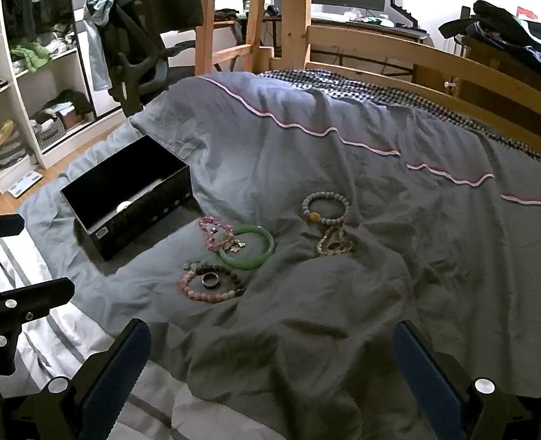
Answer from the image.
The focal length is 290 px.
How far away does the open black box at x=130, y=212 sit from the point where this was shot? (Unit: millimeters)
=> 363 millimetres
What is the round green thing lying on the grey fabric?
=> It looks like a green bangle or bracelet.
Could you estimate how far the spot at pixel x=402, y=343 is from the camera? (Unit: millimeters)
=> 97 millimetres
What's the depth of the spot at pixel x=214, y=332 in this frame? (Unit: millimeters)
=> 242 millimetres
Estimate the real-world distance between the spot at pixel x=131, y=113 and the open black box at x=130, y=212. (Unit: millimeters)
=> 1467 millimetres
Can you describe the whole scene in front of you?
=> You are looking down at a bed covered in wrinkled grey fabric, with a few beaded bracelets, a green bangle and an open black box lying on it. A wooden frame runs along the far side, with shelves of belongings and a dark chair at the back left. Black parts of your gripper show at the left and along the bottom.
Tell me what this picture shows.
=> It shows several bracelets and an open black box on a rumpled grey bedspread, with parts of a gripper at the edges of the view.
